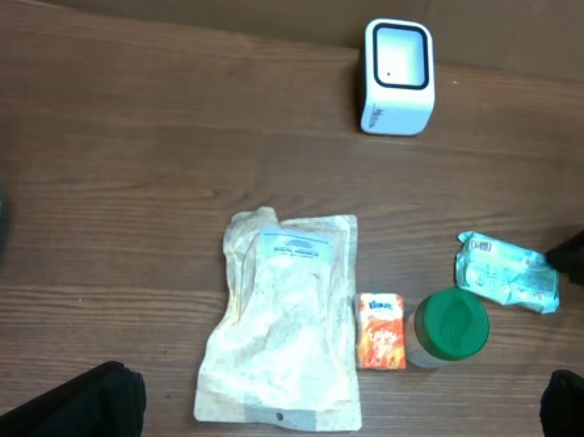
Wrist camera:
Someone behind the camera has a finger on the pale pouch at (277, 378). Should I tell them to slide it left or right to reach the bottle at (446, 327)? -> right
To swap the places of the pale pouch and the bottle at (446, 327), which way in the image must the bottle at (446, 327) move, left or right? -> left
